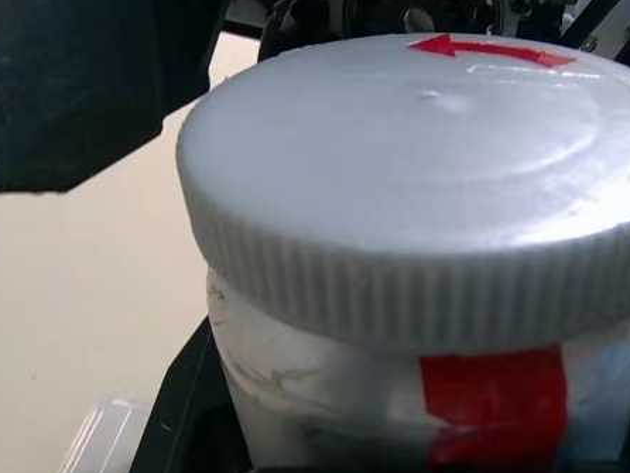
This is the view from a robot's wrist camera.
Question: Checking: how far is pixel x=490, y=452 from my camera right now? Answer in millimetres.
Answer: 61 millimetres from the camera.

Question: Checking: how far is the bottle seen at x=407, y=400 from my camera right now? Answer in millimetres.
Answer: 60 millimetres from the camera.

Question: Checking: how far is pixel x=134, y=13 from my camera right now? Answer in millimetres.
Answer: 96 millimetres from the camera.

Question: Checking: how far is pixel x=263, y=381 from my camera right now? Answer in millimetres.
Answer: 70 millimetres from the camera.

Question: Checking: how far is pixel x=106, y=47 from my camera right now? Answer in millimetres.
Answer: 92 millimetres from the camera.

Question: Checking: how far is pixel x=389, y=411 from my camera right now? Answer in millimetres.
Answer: 61 millimetres from the camera.

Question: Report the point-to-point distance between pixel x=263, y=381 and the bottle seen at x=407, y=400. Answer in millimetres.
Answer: They're about 19 millimetres apart.

